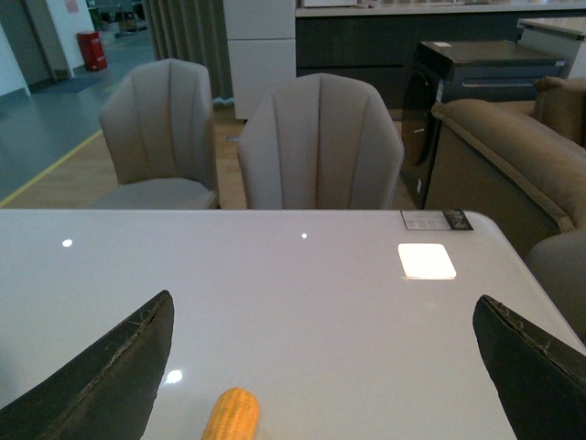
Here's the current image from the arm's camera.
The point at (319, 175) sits 112 cm from the camera.
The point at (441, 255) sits 69 cm from the camera.
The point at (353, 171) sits 110 cm from the camera.
